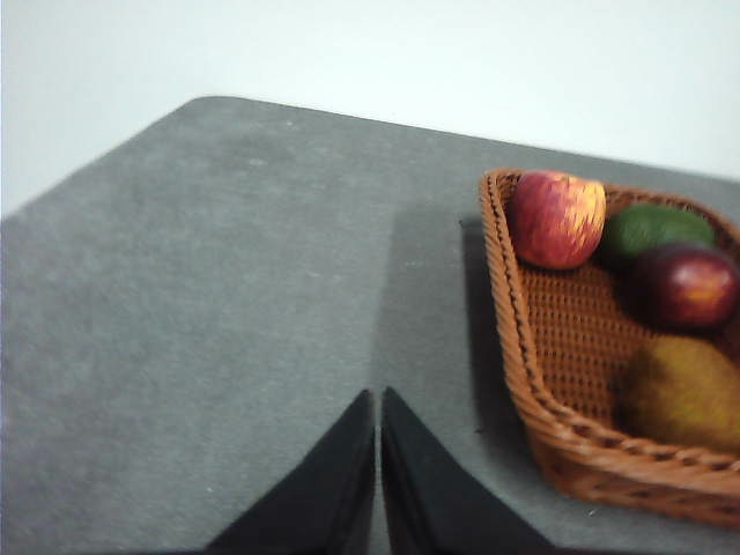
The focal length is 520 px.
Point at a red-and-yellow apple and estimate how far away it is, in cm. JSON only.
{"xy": [556, 219], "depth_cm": 36.8}
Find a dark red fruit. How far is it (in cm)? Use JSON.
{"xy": [688, 287], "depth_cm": 32.8}
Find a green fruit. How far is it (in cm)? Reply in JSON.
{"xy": [655, 228], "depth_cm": 38.1}
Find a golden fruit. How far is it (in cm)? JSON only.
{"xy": [683, 394], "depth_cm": 24.4}
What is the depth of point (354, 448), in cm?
9.3
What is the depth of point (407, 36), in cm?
64.4
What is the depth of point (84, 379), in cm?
26.4
